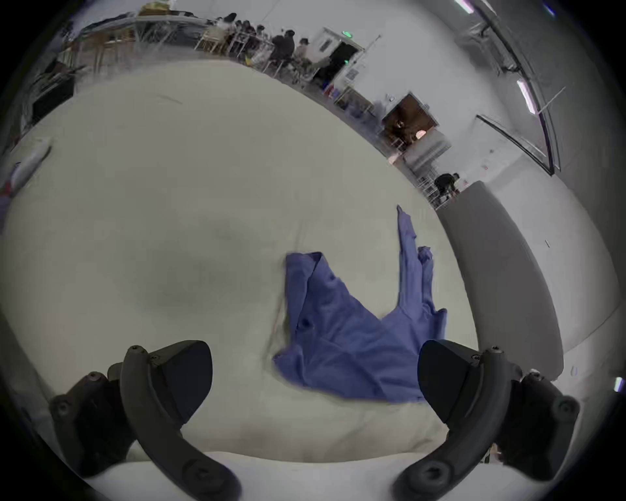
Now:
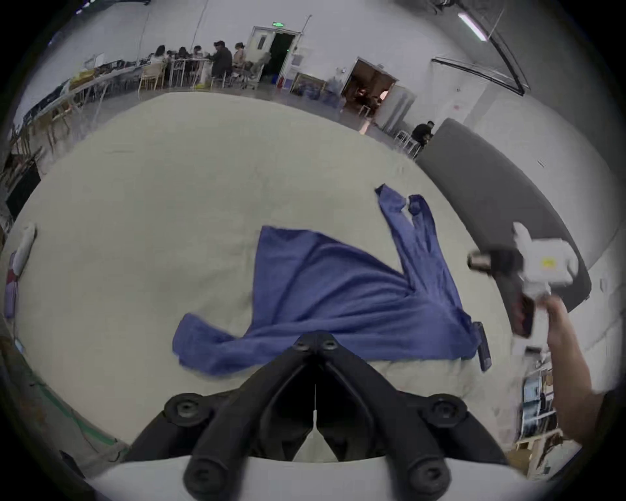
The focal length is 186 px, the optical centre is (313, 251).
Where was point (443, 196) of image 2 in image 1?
[455, 254]
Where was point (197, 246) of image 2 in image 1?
[242, 255]
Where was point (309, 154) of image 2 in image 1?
[360, 179]
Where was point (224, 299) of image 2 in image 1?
[269, 335]
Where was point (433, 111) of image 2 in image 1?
[461, 164]
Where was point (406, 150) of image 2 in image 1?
[425, 194]
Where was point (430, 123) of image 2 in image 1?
[456, 176]
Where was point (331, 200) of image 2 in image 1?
[377, 239]
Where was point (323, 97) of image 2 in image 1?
[364, 117]
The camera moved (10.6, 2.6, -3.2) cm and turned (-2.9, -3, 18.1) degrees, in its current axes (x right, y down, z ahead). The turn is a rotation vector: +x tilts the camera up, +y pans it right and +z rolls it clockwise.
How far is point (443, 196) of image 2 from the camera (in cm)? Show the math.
Match in image 1: (455, 254)
Lens distortion: too large to triangulate
Depth by eye ≈ 97.8 cm
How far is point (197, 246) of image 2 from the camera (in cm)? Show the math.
Match in image 1: (242, 255)
Lens distortion: too large to triangulate
Depth by eye ≈ 24.4 cm
